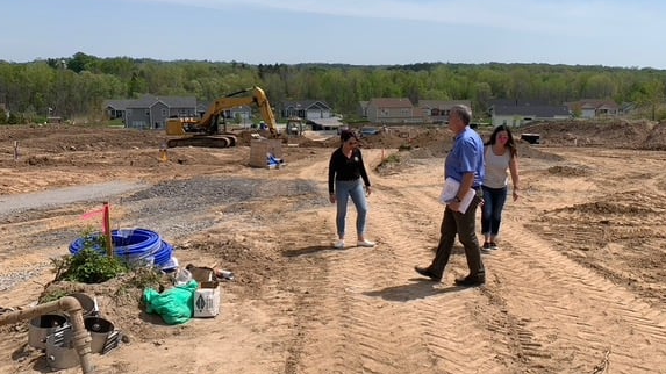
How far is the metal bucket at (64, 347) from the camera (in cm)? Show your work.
Opposite edges: (58, 329), (67, 369)
True size ≈ 30.5 cm
Size in the image = √((67 - 58)² + (369 - 329)²) = 41 px
Focal length ≈ 600 px
Distance = focal length × true size / size in the image = 600 × 30.5 / 41 = 446.3 cm
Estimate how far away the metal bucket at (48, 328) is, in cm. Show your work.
Opposite edges: (61, 314), (32, 347)
True size ≈ 34.5 cm
Size in the image = √((61 - 32)² + (347 - 314)²) = 44 px
Distance = focal length × true size / size in the image = 600 × 34.5 / 44 = 470.5 cm
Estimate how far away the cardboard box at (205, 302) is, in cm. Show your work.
Opposite edges: (207, 282), (207, 318)
True size ≈ 33.8 cm
Size in the image = 318 - 282 = 36 px
Distance = focal length × true size / size in the image = 600 × 33.8 / 36 = 563.3 cm
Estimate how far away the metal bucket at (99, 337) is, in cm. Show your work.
Opposite edges: (99, 316), (99, 354)
True size ≈ 30.1 cm
Size in the image = 354 - 316 = 38 px
Distance = focal length × true size / size in the image = 600 × 30.1 / 38 = 475.3 cm
